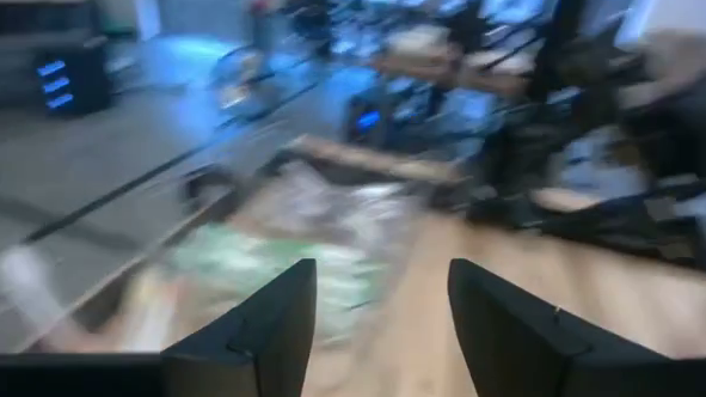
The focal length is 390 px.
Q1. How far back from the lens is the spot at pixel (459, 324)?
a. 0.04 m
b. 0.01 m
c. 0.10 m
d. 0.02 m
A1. c.

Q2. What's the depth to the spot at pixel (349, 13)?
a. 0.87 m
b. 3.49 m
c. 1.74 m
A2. b.

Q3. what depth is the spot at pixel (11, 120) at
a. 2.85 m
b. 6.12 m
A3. a.

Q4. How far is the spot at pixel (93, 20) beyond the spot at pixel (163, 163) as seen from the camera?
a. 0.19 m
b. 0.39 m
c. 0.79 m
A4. c.

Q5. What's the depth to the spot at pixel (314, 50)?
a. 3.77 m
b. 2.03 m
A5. a.

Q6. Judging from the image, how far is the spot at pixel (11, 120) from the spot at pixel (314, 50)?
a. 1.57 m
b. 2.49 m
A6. b.

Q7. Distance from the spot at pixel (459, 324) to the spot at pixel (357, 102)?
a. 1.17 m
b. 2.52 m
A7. b.

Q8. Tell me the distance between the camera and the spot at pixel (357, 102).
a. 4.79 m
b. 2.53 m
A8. b.

